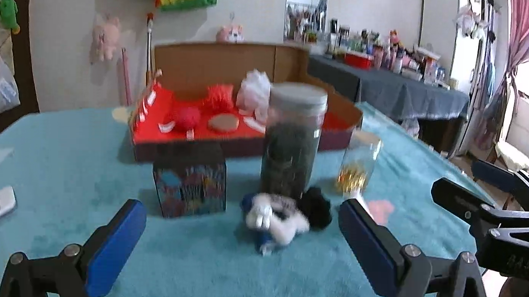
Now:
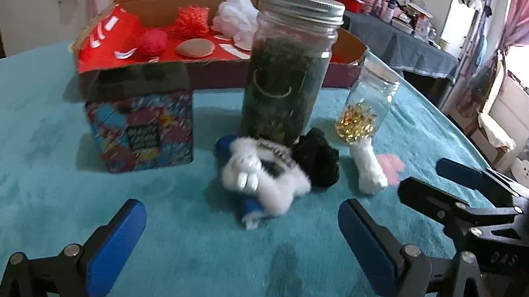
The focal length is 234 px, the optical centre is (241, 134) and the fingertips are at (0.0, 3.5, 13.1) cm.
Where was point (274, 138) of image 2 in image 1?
[283, 193]
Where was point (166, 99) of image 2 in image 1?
[208, 168]
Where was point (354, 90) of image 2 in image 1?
[347, 152]
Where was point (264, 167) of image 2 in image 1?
[274, 212]
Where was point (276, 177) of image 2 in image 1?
[283, 219]
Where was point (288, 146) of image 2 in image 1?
[294, 199]
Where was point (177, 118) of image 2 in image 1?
[215, 181]
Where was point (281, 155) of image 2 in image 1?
[288, 205]
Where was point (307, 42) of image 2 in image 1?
[303, 124]
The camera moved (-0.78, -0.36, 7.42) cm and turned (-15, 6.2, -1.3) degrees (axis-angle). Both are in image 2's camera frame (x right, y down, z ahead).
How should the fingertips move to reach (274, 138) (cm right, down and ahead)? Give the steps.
Same point in image 1: (283, 193)
Lens distortion: too large to triangulate
Depth by eye ≈ 17.9 cm
Right of the camera = (x - centre x) × depth / focal length = (274 - 241) × 17.9 / 234 = 2.5 cm
Down from the camera = (y - centre y) × depth / focal length = (138 - 134) × 17.9 / 234 = 0.3 cm
Offset = (right, down, depth) - fingertips = (2.5, 0.3, 17.9) - (0.0, 3.5, 13.1) = (2.5, -3.2, 4.8) cm
Would the fingertips close on that exact spot? no
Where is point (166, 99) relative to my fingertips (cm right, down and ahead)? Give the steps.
Same point in image 1: (208, 168)
Lens distortion: too large to triangulate
Depth by eye ≈ 13.2 cm
Right of the camera ≈ -4.4 cm
Down from the camera ≈ -2.1 cm
Offset = (right, down, depth) - fingertips = (-4.4, -2.1, 13.2) - (0.0, 3.5, 13.1) = (-4.4, -5.6, 0.1) cm
Would the fingertips close on that exact spot? no
